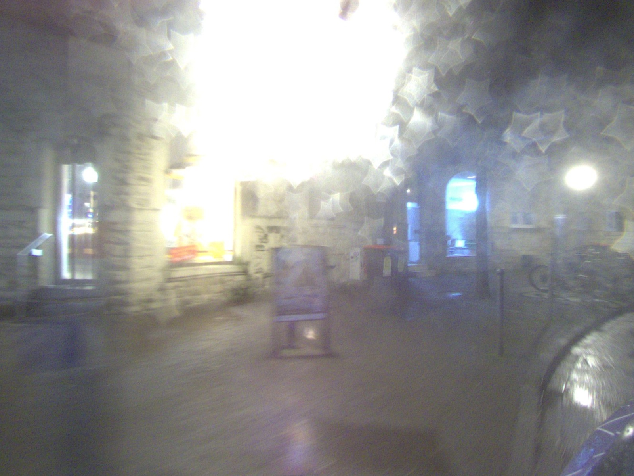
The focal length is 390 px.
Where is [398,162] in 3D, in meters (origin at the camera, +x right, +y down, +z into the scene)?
(2.53, -2.27, 12.51)

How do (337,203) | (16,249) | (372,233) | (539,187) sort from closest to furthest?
(16,249), (337,203), (372,233), (539,187)

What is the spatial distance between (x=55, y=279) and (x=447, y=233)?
473 inches

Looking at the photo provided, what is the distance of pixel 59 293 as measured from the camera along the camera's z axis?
6163 mm

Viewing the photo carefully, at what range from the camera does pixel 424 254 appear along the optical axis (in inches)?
540

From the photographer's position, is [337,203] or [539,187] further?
[539,187]

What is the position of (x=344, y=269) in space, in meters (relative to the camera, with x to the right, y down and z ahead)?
(0.71, 0.81, 10.59)

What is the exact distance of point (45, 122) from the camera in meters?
6.22

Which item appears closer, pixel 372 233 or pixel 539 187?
pixel 372 233

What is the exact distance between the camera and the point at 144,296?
6153 millimetres

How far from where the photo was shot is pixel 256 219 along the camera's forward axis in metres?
8.25

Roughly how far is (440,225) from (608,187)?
36.5 feet

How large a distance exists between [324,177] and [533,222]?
467 inches

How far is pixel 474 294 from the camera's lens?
30.3 feet

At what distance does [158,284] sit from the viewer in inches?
252

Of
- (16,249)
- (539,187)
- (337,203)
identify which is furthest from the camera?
(539,187)

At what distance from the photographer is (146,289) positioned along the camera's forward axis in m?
6.23

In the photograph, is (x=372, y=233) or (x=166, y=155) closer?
(x=166, y=155)

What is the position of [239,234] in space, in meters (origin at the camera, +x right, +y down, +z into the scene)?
(-1.60, -0.07, 8.05)

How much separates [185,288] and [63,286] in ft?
6.17

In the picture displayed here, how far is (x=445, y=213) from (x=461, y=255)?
7.31ft

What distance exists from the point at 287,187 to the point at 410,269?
5.64 meters

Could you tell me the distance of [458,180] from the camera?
16681mm
